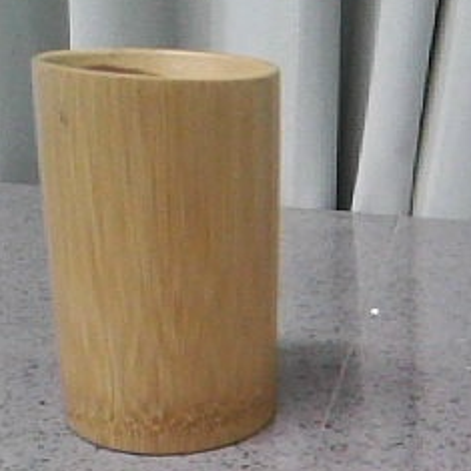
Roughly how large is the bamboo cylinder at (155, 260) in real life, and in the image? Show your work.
Physical size ≈ 14.4 cm
Edges: (155, 51), (155, 451)
Apparent size = 451 - 51 = 400 px
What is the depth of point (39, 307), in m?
0.473
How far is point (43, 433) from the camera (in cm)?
35.3
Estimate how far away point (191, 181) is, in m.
0.301
